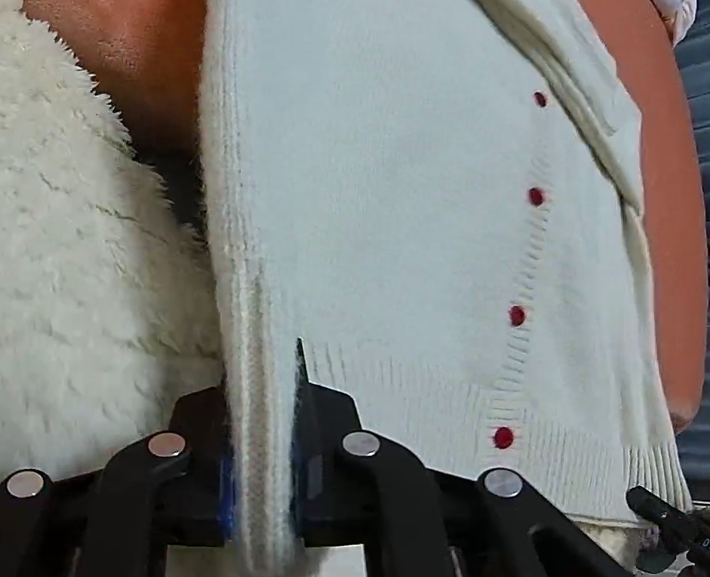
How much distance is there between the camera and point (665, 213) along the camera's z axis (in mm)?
666

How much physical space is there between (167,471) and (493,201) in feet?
0.72

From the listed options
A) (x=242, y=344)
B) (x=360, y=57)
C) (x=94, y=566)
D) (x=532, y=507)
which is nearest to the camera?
(x=94, y=566)

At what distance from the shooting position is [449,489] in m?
0.08

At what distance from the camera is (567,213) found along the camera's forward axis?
30.8cm

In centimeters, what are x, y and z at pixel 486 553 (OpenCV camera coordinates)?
(2.4, 4.5, 6.7)

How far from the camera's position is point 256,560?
76 mm

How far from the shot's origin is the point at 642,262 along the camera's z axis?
402 millimetres

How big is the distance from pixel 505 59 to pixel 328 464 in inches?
11.39

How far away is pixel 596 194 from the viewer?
0.36 m

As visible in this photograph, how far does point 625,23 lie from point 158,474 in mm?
1026

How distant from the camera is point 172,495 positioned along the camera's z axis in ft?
0.23

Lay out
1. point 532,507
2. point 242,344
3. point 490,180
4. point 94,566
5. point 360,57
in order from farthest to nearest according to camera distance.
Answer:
point 490,180 > point 360,57 > point 242,344 > point 532,507 > point 94,566

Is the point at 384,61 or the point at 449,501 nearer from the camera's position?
the point at 449,501

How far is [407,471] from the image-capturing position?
3.14 inches

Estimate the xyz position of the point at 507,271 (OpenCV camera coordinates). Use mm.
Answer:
(85, -8, 248)

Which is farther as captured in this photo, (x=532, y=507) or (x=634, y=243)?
(x=634, y=243)

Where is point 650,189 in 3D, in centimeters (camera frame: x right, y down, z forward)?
(46.2, -13.2, 59.7)

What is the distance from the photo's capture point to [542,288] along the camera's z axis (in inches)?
10.69

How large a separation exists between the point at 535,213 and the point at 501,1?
0.15 meters

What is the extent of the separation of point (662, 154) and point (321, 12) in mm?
806

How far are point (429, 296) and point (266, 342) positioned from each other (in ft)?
0.40
